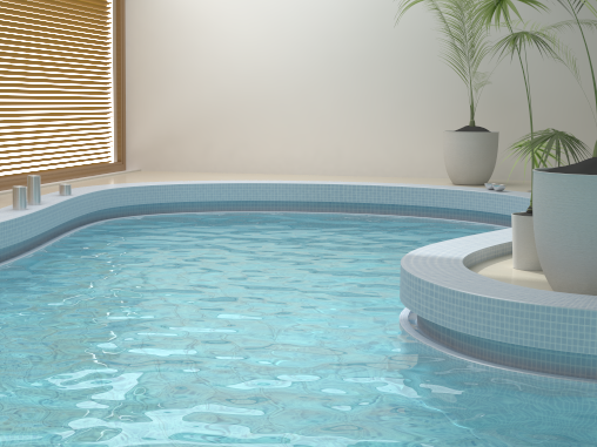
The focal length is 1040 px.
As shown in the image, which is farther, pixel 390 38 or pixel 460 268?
pixel 390 38

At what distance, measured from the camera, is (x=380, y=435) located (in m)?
3.94

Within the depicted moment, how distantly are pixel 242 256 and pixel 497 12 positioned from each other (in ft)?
9.67

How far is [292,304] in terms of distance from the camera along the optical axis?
645cm

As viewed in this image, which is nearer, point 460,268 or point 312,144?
point 460,268

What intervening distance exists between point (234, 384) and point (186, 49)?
10.3 m

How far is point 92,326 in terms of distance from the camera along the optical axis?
5.70 m

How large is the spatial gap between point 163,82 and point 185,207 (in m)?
3.43

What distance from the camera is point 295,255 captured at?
8527 mm

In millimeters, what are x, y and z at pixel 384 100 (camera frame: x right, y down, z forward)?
(1135, -1632, 13874)

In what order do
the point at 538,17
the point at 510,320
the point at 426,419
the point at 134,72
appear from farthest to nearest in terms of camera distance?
the point at 134,72 > the point at 538,17 > the point at 510,320 > the point at 426,419

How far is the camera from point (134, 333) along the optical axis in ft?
18.2

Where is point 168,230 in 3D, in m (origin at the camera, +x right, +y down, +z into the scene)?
(-1.26, 0.07, 10.02)

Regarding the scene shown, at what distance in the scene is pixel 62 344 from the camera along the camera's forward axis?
5277 millimetres

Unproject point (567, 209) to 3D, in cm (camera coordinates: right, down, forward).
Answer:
(130, -7, 519)

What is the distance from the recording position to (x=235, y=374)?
4.76 m

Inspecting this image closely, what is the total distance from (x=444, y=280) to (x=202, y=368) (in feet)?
4.47

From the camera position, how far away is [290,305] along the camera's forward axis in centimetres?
641

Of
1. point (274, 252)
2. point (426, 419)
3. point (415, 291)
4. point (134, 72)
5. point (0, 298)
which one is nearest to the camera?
point (426, 419)

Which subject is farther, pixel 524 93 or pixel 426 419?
pixel 524 93

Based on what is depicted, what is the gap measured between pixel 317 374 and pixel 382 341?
0.78 m

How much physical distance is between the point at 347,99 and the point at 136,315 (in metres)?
8.39

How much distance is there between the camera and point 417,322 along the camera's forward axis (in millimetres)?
5957
